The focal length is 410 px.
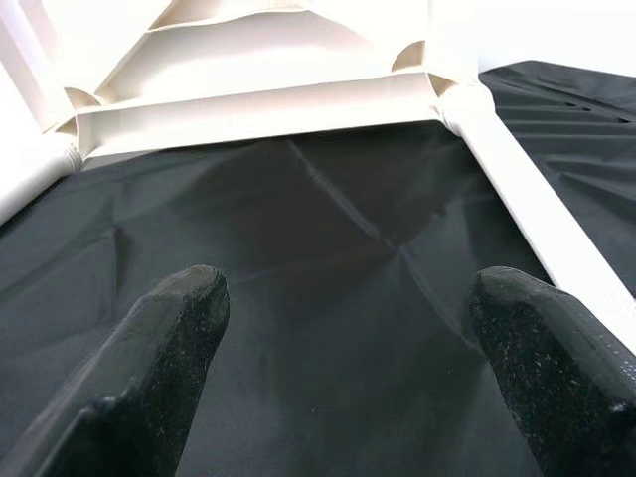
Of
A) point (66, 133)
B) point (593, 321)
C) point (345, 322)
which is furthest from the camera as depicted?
point (66, 133)

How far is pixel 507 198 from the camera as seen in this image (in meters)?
0.284

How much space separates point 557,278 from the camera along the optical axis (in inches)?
8.78

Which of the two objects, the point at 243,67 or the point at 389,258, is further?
the point at 243,67

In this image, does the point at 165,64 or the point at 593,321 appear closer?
the point at 593,321

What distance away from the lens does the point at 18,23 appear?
0.390 m

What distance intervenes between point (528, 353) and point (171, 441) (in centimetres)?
6.6

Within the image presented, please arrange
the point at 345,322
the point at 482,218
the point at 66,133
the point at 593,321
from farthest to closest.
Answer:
the point at 66,133 > the point at 482,218 > the point at 345,322 > the point at 593,321

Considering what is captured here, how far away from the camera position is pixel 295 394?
19.9 cm

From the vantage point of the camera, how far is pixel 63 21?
0.404 metres

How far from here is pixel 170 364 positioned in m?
0.067

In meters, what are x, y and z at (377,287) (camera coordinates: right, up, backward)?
(0.034, -0.032, -0.250)

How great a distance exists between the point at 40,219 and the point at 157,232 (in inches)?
5.17

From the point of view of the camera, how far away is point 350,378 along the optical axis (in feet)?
0.663

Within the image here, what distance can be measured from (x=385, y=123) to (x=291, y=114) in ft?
0.347

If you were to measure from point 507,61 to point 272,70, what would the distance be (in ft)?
1.341

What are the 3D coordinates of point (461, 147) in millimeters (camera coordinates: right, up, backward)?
(135, 85, -391)

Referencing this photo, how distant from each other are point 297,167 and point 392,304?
0.660 ft

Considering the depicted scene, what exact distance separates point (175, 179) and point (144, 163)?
0.064 meters

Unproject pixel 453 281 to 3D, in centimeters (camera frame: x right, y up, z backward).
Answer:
(8.0, -2.8, -24.7)

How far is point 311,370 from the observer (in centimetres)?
20.8

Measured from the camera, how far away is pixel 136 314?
0.240ft

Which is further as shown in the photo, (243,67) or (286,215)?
(243,67)
